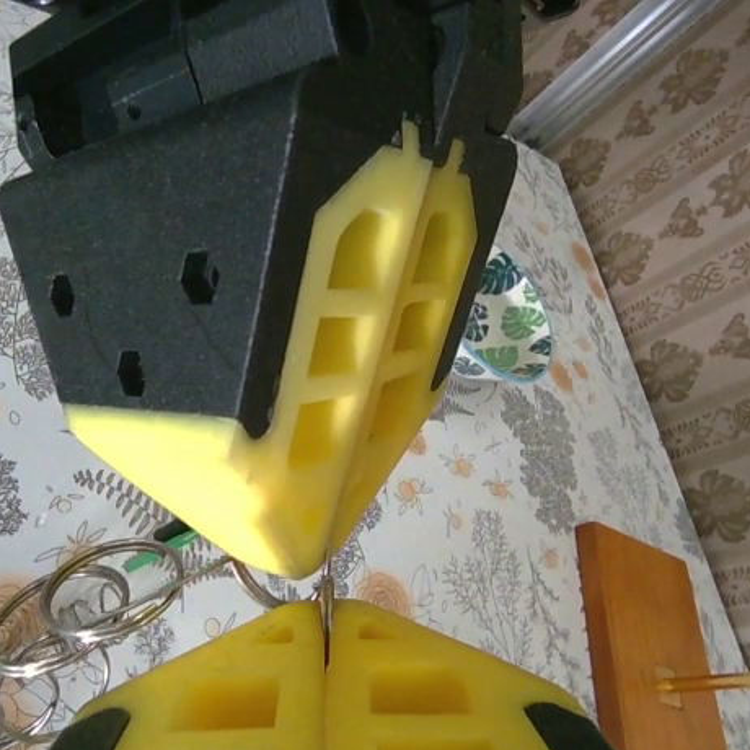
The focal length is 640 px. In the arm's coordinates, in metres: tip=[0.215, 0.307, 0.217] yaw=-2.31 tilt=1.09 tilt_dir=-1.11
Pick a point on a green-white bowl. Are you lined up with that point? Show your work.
Green-white bowl: at (507, 318)
Where the gripper would land if it went straight down: (14, 716)
Gap right in the picture: about 0.295 m
Gap up in the picture: about 0.281 m
Picture right, in the arm's axes = (cos(yaw), sin(yaw)) = (cos(-2.31), sin(-2.31)) = (-0.674, -0.739)
Picture up, in the arm's axes = (-sin(yaw), cos(yaw)) = (0.739, -0.674)
Move = gap right * picture right + gap up * picture up = 0.295 * (-0.674, -0.739) + 0.281 * (0.739, -0.674) = (0.009, -0.407) m
Goal = tip + move = (0.215, 0.307) + (0.009, -0.407) = (0.224, -0.100) m
Distance to move = sqrt(0.009^2 + (-0.407)^2) = 0.407 m
Lined up (within 0.02 m)? 0.407 >= 0.02, so no
